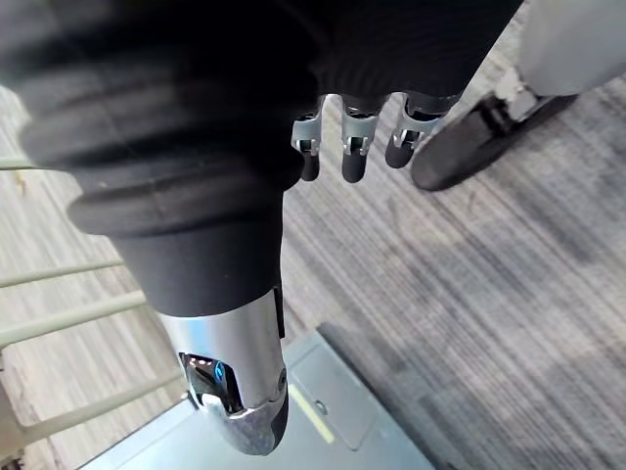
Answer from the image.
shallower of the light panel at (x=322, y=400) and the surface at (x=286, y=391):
surface at (x=286, y=391)
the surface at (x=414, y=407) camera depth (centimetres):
47.0
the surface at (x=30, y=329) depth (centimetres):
39.0
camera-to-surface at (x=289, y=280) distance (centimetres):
57.0
